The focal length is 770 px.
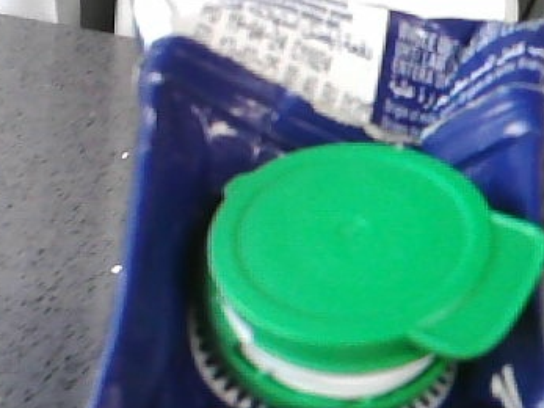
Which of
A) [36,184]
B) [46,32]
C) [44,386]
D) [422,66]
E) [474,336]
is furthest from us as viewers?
[46,32]

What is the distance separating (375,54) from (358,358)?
39mm

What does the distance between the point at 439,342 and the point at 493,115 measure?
0.098 ft

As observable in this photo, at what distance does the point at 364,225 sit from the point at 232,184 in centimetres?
1.5

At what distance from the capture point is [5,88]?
47.1 cm

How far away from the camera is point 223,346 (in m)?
0.079

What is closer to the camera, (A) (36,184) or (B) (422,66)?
(B) (422,66)

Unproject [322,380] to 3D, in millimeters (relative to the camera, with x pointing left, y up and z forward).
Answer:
(-5, -17, 74)

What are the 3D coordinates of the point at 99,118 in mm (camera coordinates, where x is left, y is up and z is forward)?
(100, 50, 463)

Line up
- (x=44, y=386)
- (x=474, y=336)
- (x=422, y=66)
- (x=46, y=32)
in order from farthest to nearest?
(x=46, y=32)
(x=44, y=386)
(x=422, y=66)
(x=474, y=336)

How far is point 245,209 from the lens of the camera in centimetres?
8.0

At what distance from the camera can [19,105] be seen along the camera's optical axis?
46.0 centimetres

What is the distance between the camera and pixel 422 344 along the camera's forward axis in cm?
7.0

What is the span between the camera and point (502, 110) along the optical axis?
0.279 feet

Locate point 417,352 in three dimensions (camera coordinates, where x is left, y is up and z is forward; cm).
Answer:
(-1.4, -1.4, 7.3)

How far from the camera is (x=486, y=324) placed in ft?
0.233

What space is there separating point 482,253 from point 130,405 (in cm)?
3.6

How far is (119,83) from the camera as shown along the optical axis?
0.498m

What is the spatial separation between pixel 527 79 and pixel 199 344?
0.152ft

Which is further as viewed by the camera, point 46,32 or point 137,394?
point 46,32

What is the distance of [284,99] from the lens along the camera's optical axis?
91mm

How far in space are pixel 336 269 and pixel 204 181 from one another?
0.061ft
